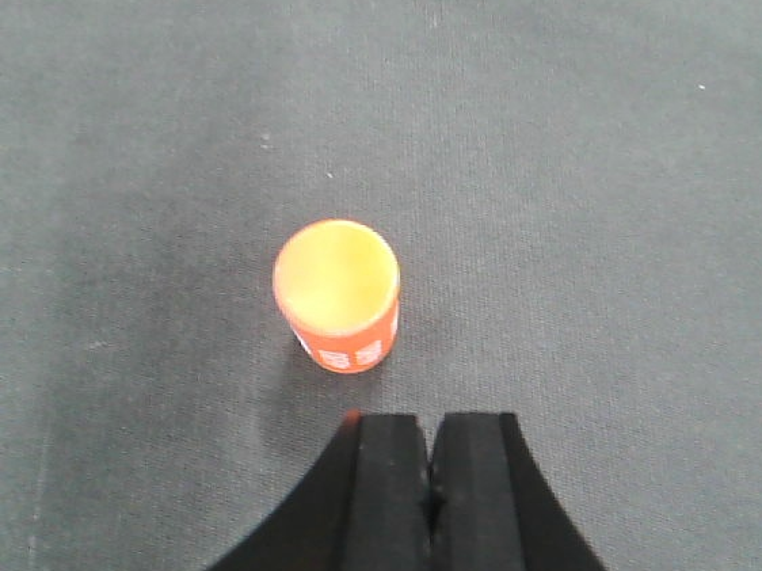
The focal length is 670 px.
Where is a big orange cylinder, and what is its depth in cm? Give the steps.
Location: (335, 269)
Edge pixels: (275, 296), (397, 296)
Size in pixels = 397 − 275 = 122 px
Real size ≈ 4.4 cm
Depth = focal length × real size / size in pixels = 670 × 4.4 / 122 = 24.2 cm
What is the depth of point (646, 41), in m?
0.367
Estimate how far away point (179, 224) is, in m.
0.331
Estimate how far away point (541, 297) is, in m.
0.324
